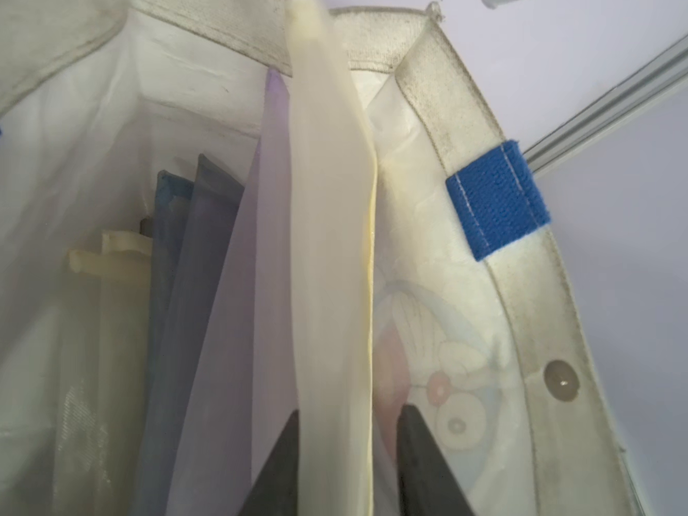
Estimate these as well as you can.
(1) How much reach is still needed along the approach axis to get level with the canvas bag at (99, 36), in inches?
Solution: 2.4
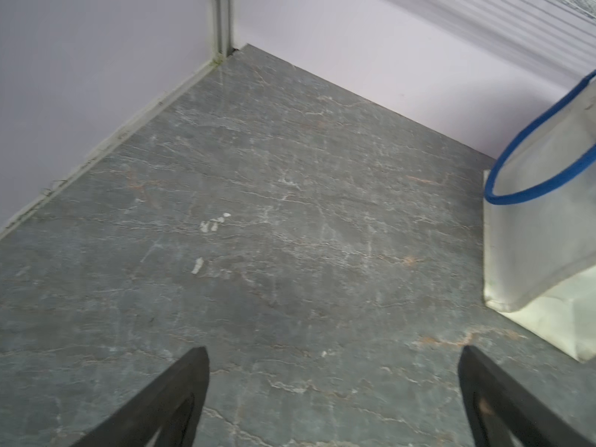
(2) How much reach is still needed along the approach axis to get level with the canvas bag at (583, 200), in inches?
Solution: 7.7
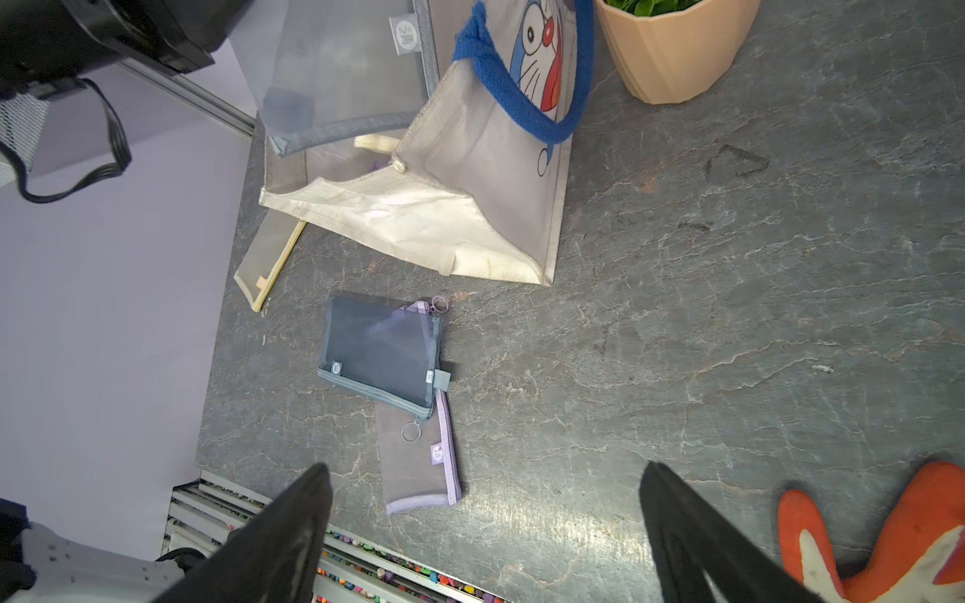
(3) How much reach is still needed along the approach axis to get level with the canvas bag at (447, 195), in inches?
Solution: 6.7
